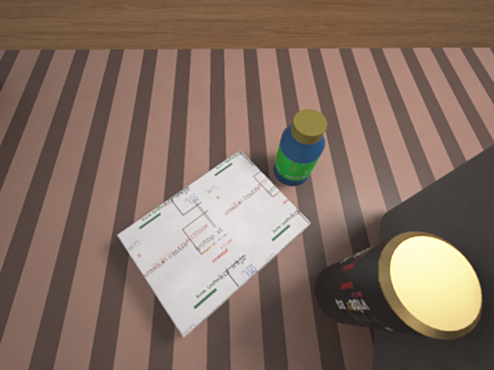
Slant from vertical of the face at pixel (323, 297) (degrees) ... 0°
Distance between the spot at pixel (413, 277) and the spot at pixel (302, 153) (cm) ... 13.8 cm
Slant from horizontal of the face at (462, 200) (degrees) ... 90°
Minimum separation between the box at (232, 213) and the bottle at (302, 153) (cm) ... 2.1 cm
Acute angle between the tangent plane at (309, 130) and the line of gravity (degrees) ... 89°
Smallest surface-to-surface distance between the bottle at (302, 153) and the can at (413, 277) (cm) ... 9.3 cm
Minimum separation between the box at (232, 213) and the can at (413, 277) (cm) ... 4.0 cm
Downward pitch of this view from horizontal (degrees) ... 65°
